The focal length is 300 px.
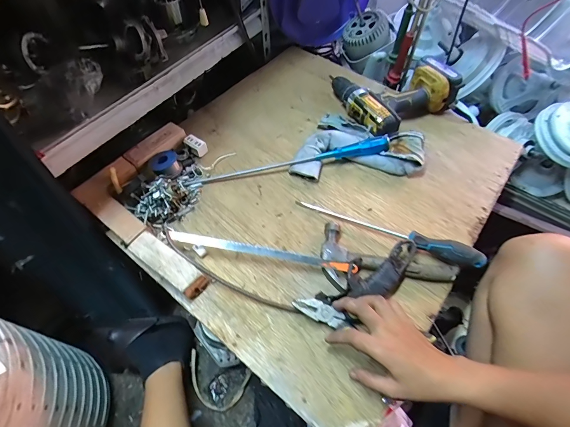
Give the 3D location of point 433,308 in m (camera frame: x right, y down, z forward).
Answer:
(0.222, 0.142, 0.453)

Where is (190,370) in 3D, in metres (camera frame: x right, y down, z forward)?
(-0.215, 0.358, 0.694)

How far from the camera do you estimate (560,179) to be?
709 mm

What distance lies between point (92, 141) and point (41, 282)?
0.285 meters

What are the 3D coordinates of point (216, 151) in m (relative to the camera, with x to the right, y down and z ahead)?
(-0.139, -0.125, 0.616)

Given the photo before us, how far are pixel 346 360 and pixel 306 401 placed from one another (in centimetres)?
7.4

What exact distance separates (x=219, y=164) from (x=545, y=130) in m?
0.691

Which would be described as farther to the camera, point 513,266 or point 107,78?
point 107,78

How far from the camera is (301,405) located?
38.7 cm

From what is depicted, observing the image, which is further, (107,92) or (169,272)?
(107,92)

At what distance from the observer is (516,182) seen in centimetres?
75.9

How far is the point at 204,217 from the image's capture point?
53.6cm

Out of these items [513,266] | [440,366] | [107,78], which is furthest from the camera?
[107,78]

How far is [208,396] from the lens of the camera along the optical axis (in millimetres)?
681

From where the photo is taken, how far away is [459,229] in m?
0.525

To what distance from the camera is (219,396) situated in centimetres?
68.4

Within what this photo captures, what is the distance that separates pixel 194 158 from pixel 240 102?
0.637ft

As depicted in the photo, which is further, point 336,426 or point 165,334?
point 165,334

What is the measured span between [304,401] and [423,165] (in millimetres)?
440

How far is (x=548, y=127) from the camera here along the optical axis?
64.8 centimetres

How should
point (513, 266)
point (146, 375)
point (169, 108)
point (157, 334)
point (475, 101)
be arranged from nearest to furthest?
point (513, 266) < point (146, 375) < point (157, 334) < point (169, 108) < point (475, 101)

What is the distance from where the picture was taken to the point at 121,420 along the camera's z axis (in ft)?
2.147

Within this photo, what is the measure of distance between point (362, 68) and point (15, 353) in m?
0.874
